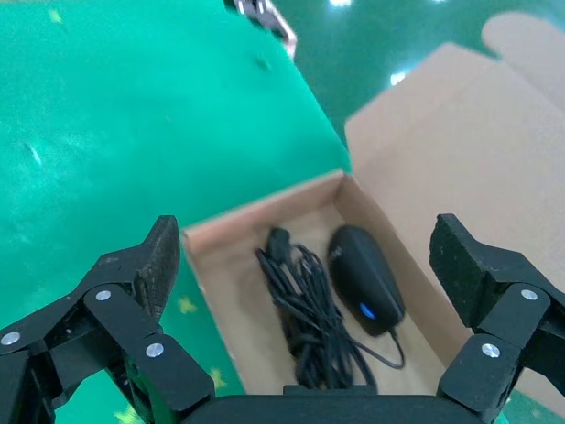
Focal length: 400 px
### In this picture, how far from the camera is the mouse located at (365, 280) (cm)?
35.4 cm

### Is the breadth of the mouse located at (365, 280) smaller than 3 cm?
no

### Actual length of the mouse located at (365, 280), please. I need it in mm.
102 mm

